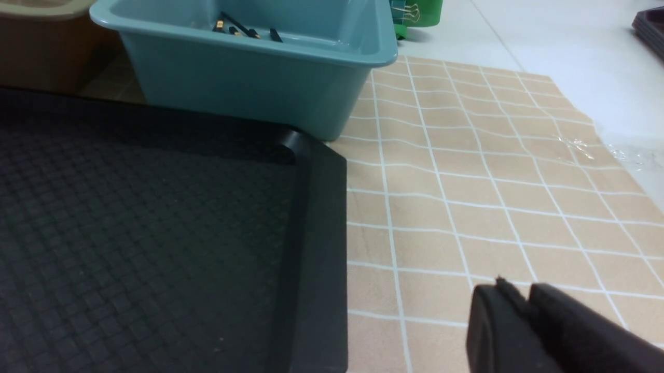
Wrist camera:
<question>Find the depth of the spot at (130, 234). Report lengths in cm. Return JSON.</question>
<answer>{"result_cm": 29.9}</answer>
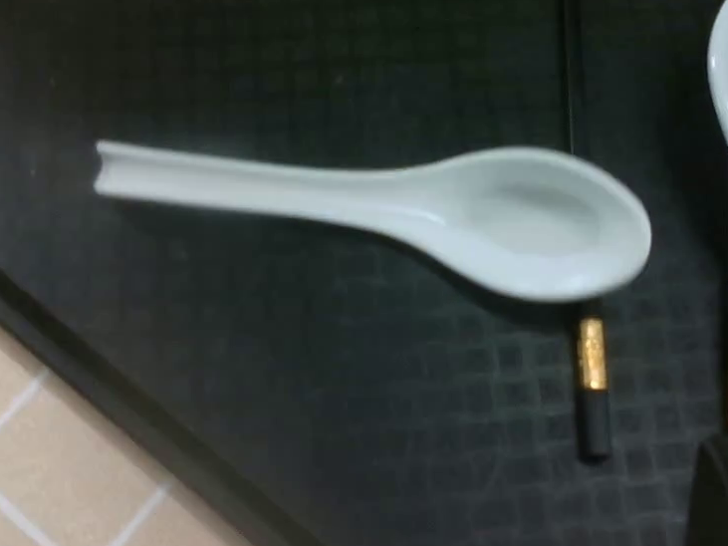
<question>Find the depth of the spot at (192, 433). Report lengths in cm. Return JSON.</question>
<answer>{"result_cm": 26.0}</answer>
